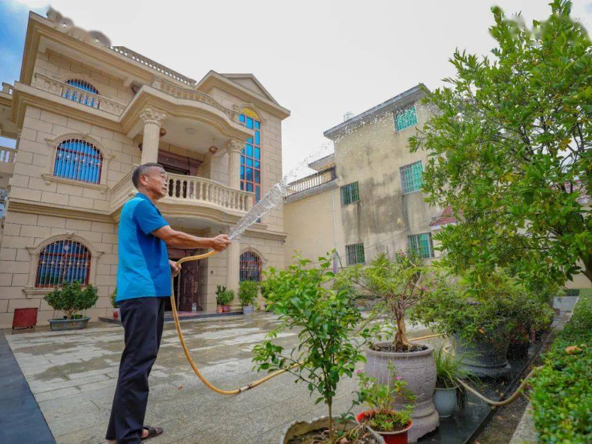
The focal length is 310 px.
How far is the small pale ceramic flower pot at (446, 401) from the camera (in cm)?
258.6
